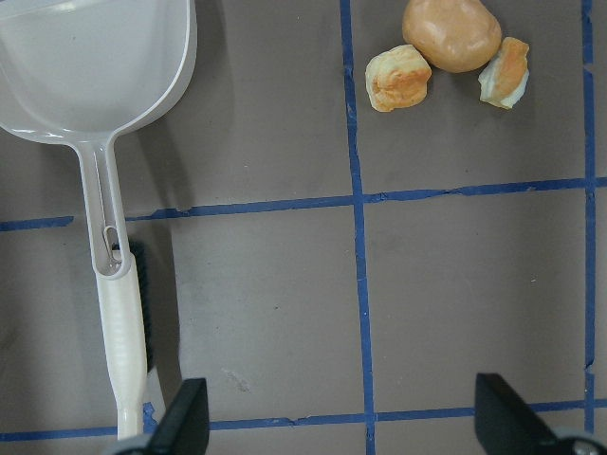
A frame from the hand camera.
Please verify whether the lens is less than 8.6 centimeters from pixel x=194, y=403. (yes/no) no
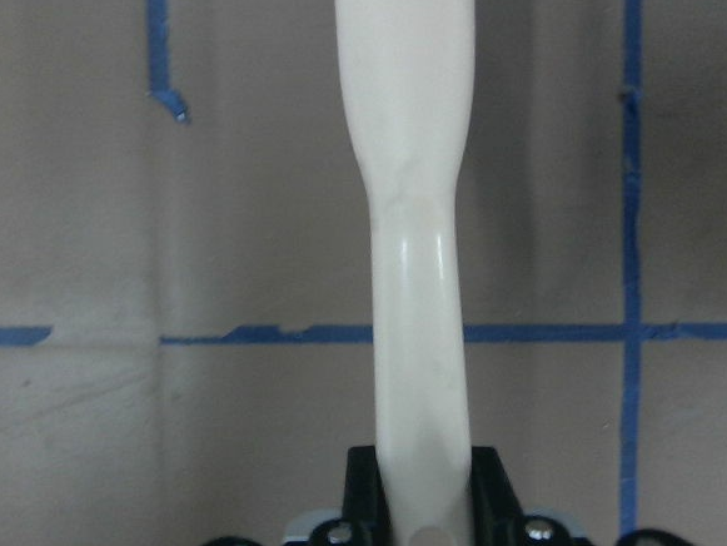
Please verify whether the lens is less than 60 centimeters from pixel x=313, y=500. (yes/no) yes
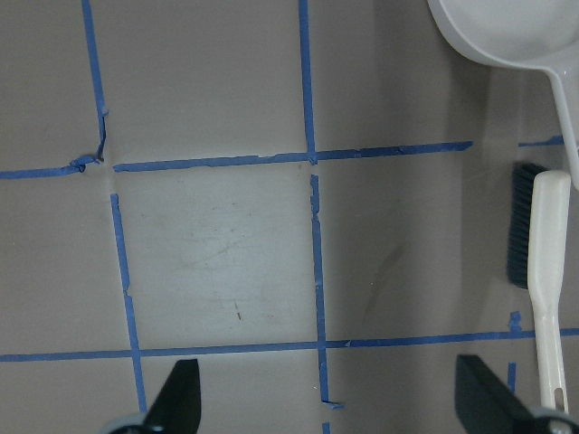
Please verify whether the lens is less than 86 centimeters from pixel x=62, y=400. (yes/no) yes
